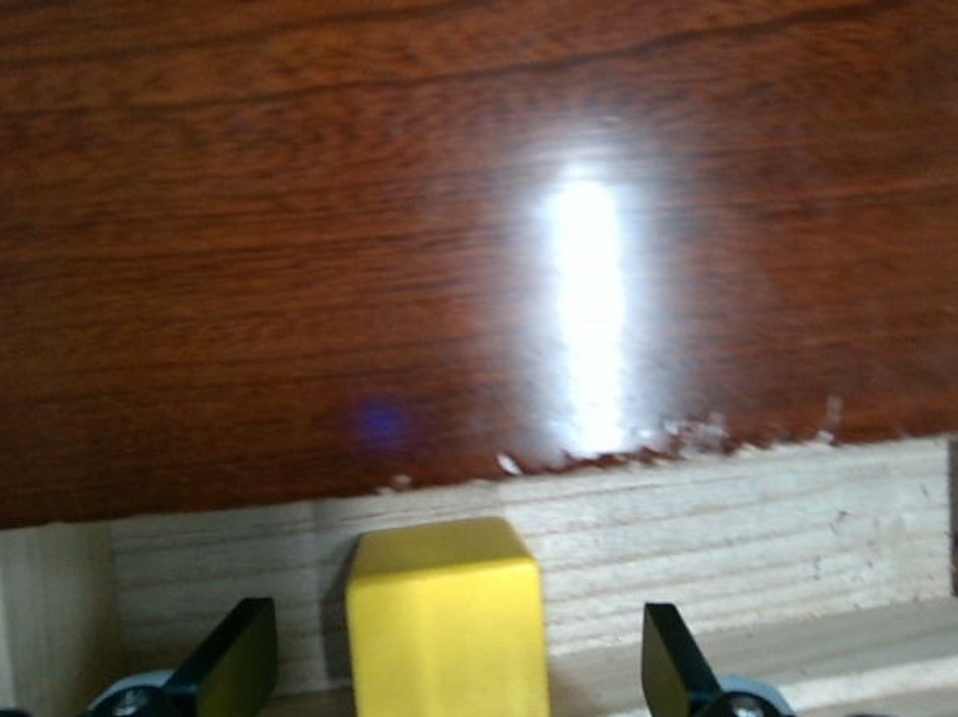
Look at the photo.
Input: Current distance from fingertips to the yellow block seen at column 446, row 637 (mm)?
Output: ~7 mm.
